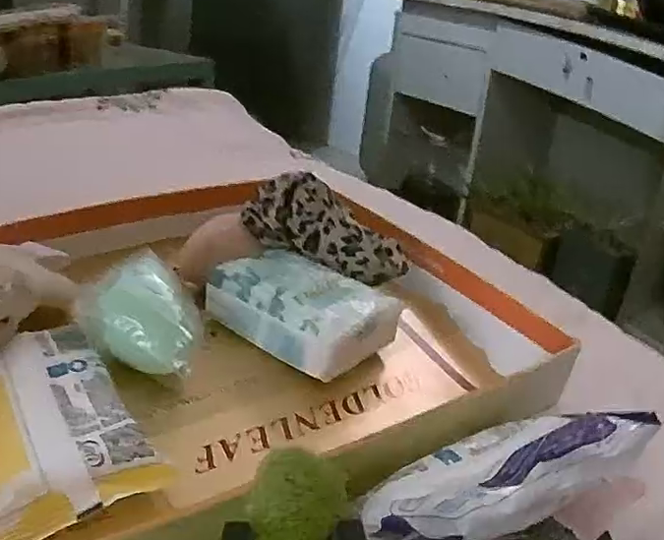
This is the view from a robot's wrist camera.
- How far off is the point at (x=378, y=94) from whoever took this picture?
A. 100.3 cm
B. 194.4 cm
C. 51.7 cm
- B.
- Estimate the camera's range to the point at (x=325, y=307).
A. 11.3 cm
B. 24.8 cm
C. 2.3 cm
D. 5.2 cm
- B.
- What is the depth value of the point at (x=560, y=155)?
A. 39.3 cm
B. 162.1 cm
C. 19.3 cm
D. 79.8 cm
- B.
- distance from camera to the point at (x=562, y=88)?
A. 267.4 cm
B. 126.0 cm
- B.
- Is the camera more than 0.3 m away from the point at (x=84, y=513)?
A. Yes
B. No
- B.
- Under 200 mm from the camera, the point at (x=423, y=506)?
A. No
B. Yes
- B.
